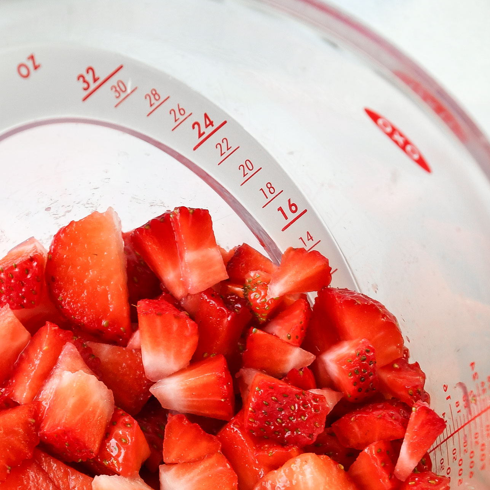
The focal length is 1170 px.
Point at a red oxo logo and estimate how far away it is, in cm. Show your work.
Location: (399, 138)
Edge pixels: (366, 108), (429, 169)
Size in pixels = sqrt((429 - 366)**2 + (169 - 108)**2) = 88 px
Physical size ~ 2.0 cm
Depth = focal length * physical size / size in pixels = 1170 * 2.0 / 88 = 26.6 cm
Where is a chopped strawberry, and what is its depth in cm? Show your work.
Location: (92, 276)
Edge pixels: (81, 219), (106, 340)
Size in pixels = sqrt((106 - 81)**2 + (340 - 219)**2) = 124 px
Physical size ~ 2.8 cm
Depth = focal length * physical size / size in pixels = 1170 * 2.8 / 124 = 26.4 cm
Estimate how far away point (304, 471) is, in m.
0.24
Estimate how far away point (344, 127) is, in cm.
27.3
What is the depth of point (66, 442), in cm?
25.2
